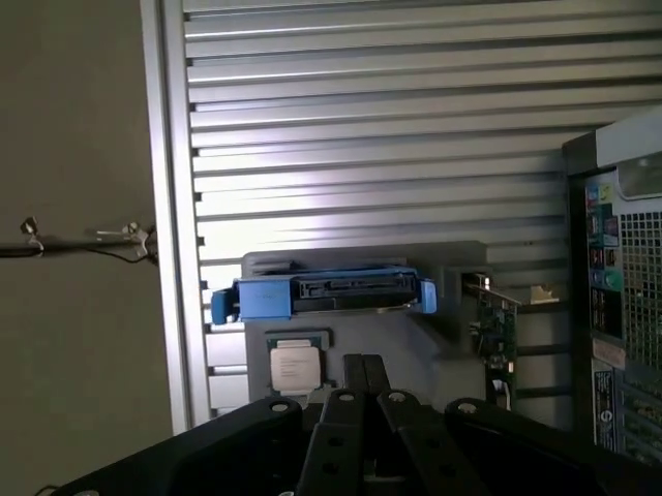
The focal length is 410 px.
how far away is pixel (38, 298) from the camera in this shot
I need it in cm. Number only.

121.9

i need the depth for the disk at (340, 292)
I need it in cm. Number only.

21.2

Depth reading at pixel (71, 174) (cm)? Number only.

120.5

What is the depth value of pixel (235, 142) (cm)? Number only.

36.4

Pixel (121, 166): less than 70 centimeters from camera?

No.

nearer the camera? pixel (622, 193) or pixel (344, 468)

pixel (344, 468)

How far does pixel (641, 157) lie from the point of view of this shot (cm)? Number only.

26.8

